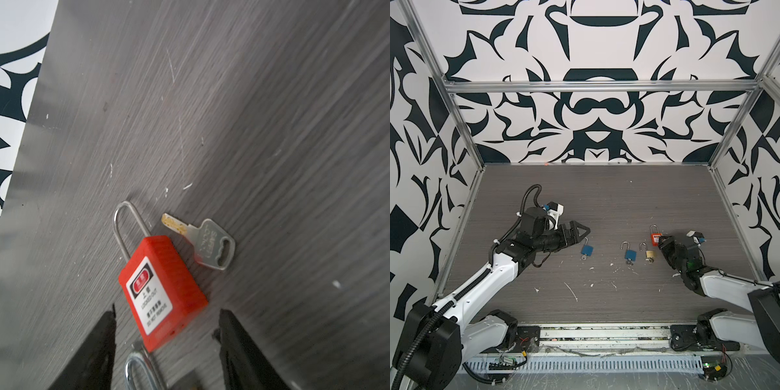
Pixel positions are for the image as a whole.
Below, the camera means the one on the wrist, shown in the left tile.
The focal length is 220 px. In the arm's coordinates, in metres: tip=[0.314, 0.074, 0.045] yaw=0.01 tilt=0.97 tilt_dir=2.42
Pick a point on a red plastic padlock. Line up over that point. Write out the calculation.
Red plastic padlock: pixel (159, 290)
Where the gripper would land: (189, 312)
Offset right in the picture ≈ -0.015 m
Offset up in the picture ≈ 0.007 m
Picture right, in the arm's axes = (cos(yaw), sin(yaw)) = (cos(0.01), sin(0.01)) = (1.000, 0.010)
Picture up, in the arm's axes = (-sin(yaw), cos(yaw)) = (-0.010, 1.000)
Move = offset right × picture right + offset up × picture up = -0.015 × (1.000, 0.010) + 0.007 × (-0.010, 1.000) = (-0.015, 0.007) m
Goal = tip + move = (0.314, 0.074) + (-0.015, 0.007) = (0.299, 0.081) m
Length of the move = √((-0.015)² + 0.007²) = 0.017 m
Lined up before moving (within 0.02 m)? 0.017 < 0.02, so yes
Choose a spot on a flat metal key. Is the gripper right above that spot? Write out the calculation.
Flat metal key: pixel (213, 247)
Where the gripper would land: (189, 312)
Offset right in the picture ≈ 0.004 m
Offset up in the picture ≈ 0.027 m
Picture right, in the arm's axes = (cos(yaw), sin(yaw)) = (cos(0.01), sin(0.01)) = (1.000, 0.010)
Picture up, in the arm's axes = (-sin(yaw), cos(yaw)) = (-0.010, 1.000)
Move = offset right × picture right + offset up × picture up = 0.004 × (1.000, 0.010) + 0.027 × (-0.010, 1.000) = (0.004, 0.027) m
Goal = tip + move = (0.314, 0.074) + (0.004, 0.027) = (0.318, 0.101) m
Length of the move = √(0.004² + 0.027²) = 0.027 m
Lined up (within 0.02 m)? 0.027 ≥ 0.02, so no
